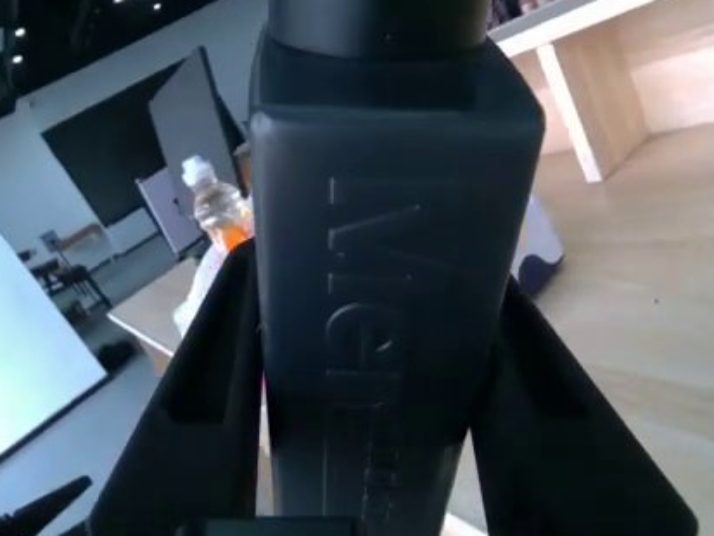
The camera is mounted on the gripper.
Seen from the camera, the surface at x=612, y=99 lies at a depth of 0.638m.
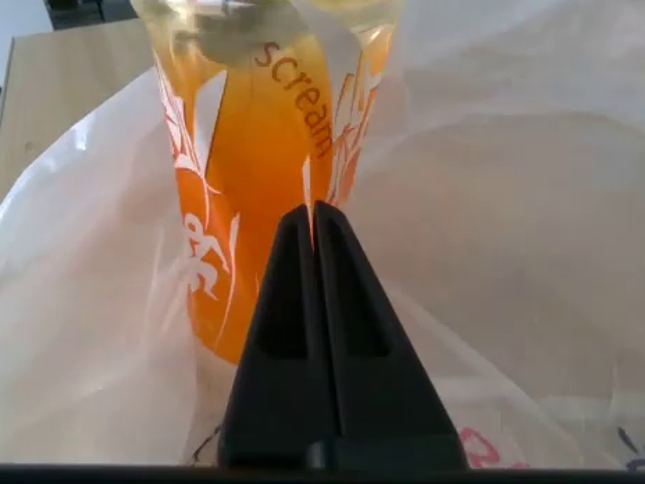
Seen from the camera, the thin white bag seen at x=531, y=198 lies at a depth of 0.212m.
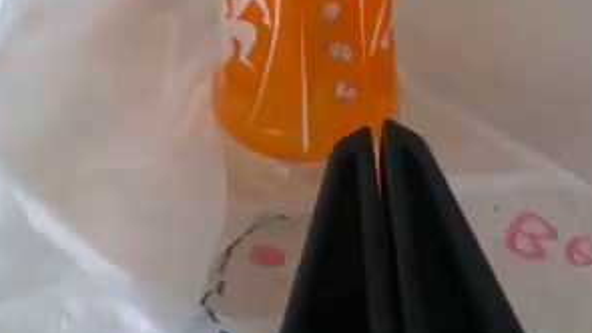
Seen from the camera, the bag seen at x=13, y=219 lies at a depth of 0.133m.
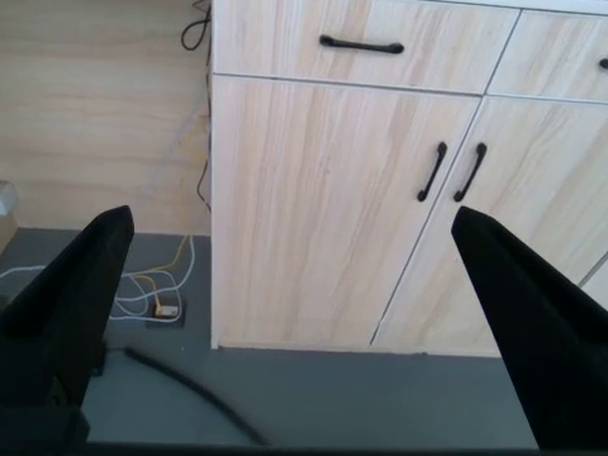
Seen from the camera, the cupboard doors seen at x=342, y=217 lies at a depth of 0.878m.
